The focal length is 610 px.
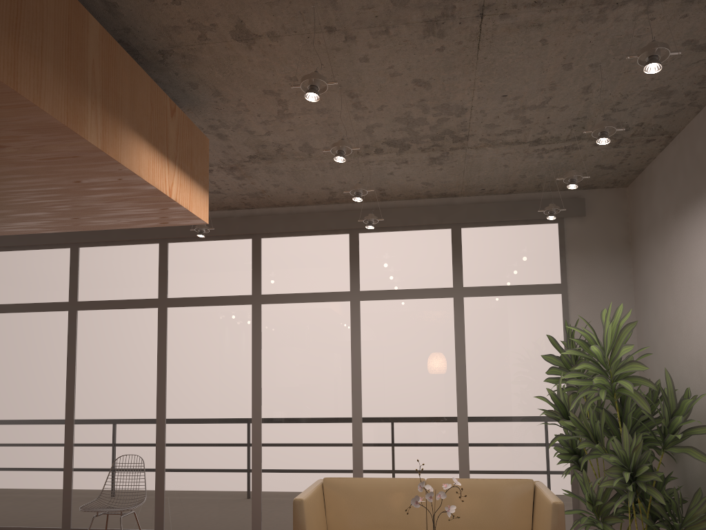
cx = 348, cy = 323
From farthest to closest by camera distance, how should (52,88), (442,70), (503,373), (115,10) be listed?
(503,373)
(442,70)
(115,10)
(52,88)

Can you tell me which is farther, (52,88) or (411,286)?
(411,286)

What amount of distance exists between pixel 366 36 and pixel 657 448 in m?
3.85

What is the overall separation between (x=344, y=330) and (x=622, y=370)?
2.76 m

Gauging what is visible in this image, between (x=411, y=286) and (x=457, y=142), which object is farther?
(x=411, y=286)

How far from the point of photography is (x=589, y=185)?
5.76 meters

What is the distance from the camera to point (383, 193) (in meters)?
5.90

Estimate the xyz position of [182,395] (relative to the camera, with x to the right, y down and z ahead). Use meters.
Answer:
(-1.71, 0.74, 6.26)

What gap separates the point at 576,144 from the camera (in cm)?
475

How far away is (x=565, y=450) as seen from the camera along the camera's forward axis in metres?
5.13

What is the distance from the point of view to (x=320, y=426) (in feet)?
19.8

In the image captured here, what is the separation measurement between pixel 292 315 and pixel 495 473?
249 cm

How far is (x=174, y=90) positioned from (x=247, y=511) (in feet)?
13.1

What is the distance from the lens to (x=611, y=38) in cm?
328

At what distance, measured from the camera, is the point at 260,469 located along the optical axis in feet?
19.9

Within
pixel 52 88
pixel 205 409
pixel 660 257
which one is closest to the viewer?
pixel 52 88

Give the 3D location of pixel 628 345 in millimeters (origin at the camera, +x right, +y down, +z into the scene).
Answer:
(1825, 138, 3969)

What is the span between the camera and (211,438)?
6177 mm

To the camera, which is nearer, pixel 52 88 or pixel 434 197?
pixel 52 88

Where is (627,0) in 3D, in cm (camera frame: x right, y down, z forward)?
(136, -157, 296)

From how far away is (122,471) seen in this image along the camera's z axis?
247 inches

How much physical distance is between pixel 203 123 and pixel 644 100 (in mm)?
2982

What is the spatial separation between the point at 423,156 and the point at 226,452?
3.45 m
